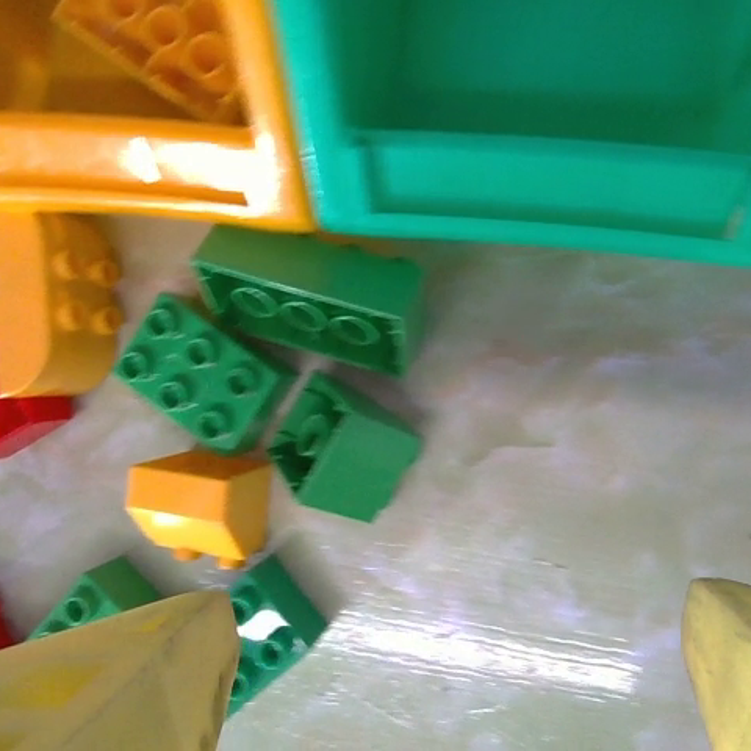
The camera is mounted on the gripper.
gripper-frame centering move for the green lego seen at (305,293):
4 cm to the left; 2 cm up
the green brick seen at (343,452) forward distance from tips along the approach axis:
8 cm
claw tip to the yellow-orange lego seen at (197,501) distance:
11 cm
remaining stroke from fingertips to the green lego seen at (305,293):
9 cm
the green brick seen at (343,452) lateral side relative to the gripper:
left
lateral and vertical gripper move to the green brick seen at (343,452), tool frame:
3 cm to the left; 2 cm down
